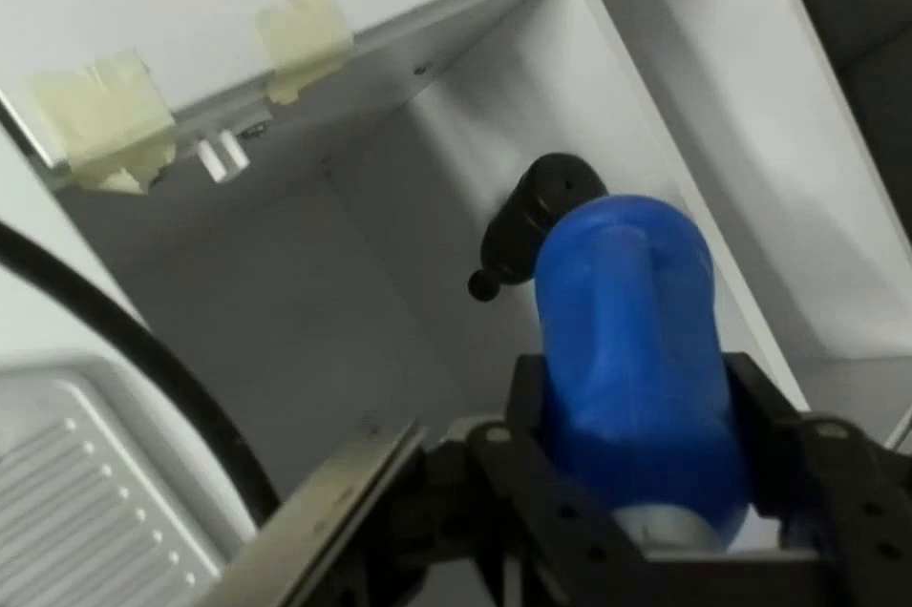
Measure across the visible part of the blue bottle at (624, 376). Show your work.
Real size ≈ 3.9 cm
Endpoints: (547, 389), (722, 361)
Size in pixels = sqrt((722 - 547)^2 + (389 - 361)^2) = 177 px
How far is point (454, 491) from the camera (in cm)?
11.7
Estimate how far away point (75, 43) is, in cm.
15.0
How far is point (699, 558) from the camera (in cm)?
9.7
